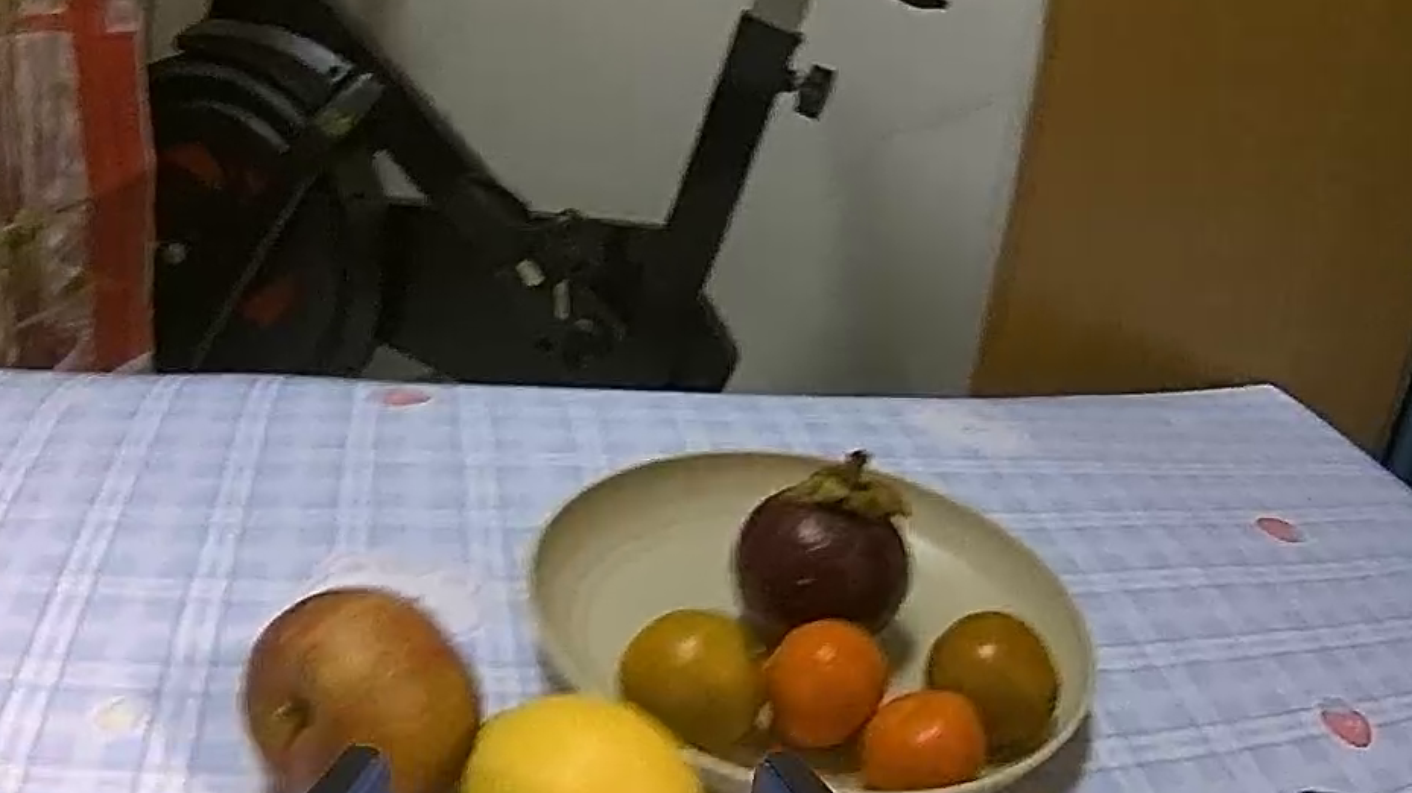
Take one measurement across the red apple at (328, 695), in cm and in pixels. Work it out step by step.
True size ≈ 6.3 cm
Edge pixels: (242, 686), (479, 712)
Apparent size = √((479 − 242)² + (712 − 686)²) = 238 px
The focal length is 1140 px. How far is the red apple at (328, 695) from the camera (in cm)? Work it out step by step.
Depth = focal length × true size / apparent size = 1140 × 6.3 / 238 = 30.2 cm
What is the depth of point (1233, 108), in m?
0.60
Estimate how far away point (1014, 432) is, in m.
0.56
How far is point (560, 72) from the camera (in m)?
1.34
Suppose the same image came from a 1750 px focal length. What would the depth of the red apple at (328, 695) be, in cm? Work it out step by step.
Depth = focal length × true size / apparent size = 1750 × 6.3 / 238 = 46.3 cm
